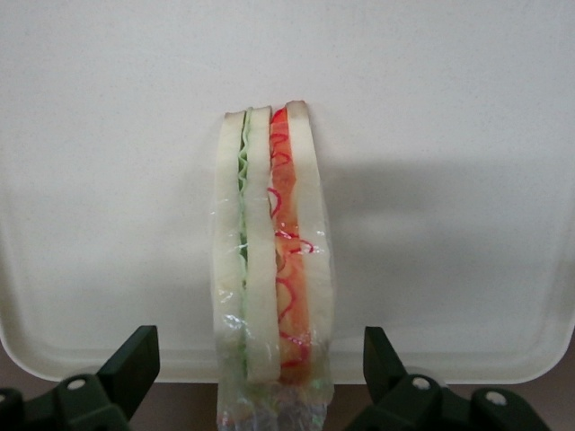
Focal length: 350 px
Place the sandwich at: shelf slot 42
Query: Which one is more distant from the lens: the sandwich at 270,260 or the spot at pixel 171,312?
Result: spot at pixel 171,312
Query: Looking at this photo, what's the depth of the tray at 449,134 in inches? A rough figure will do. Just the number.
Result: 8
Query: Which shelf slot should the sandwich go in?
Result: Slot 42
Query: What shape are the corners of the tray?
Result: Rounded
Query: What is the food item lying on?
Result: A white tray
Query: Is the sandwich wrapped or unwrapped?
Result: The sandwich is wrapped in clear plastic.
